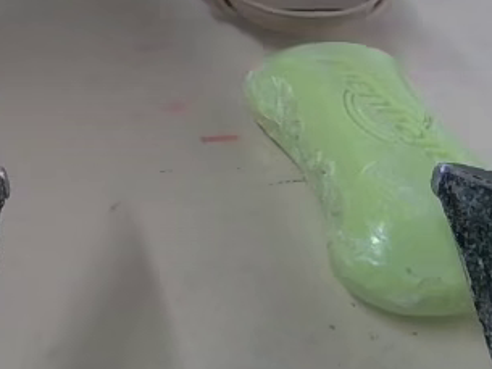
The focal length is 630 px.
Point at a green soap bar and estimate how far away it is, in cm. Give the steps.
Location: (337, 103)
Endpoints: (323, 207), (455, 140)
Apparent size = sqrt((455 - 323)**2 + (207 - 140)**2) = 148 px
Physical size ~ 3.7 cm
Depth = focal length * physical size / apparent size = 630 * 3.7 / 148 = 15.8 cm
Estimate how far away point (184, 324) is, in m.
0.128
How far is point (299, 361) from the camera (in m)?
0.123
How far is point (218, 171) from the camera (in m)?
0.166
